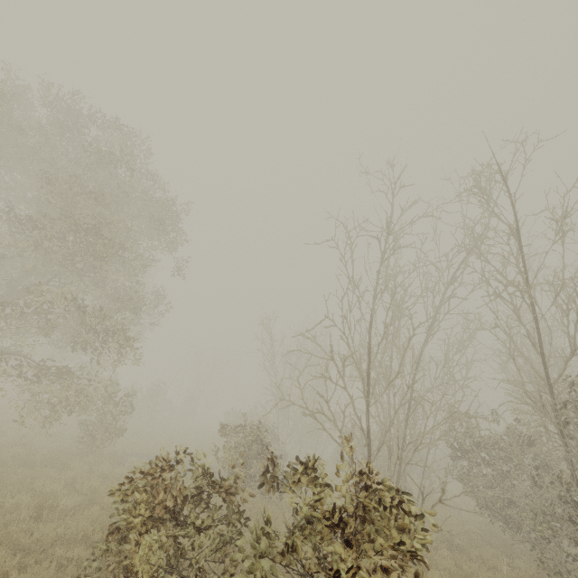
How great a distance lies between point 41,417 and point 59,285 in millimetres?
4966

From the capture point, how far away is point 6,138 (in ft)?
40.1

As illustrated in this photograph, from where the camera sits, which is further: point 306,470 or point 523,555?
point 523,555

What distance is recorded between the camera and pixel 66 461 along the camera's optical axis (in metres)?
9.84

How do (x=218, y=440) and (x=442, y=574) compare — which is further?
(x=218, y=440)

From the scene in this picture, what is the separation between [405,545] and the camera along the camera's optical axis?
9.41 ft

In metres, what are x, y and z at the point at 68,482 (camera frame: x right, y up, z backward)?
(-6.45, -5.66, -8.44)

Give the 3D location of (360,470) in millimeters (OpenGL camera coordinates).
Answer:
(805, -2039, -3238)

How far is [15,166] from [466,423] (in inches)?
966

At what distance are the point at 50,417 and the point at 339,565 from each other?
1231 cm

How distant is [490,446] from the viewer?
1087 centimetres

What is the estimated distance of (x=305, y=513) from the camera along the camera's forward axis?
3.01 metres

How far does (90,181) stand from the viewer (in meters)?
11.4

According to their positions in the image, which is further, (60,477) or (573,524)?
(60,477)

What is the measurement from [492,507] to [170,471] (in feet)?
38.7

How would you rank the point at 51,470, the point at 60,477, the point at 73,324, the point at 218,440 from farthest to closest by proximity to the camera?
the point at 218,440 → the point at 73,324 → the point at 51,470 → the point at 60,477

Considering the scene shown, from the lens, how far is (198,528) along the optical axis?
363 centimetres

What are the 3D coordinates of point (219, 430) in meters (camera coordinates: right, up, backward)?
(-2.53, -5.17, -10.58)

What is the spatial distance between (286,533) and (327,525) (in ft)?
5.50

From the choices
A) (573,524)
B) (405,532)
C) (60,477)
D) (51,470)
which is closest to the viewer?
(405,532)

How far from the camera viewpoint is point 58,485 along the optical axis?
26.1 feet

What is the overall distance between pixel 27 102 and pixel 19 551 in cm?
1946

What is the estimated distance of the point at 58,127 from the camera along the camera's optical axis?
11.4 m
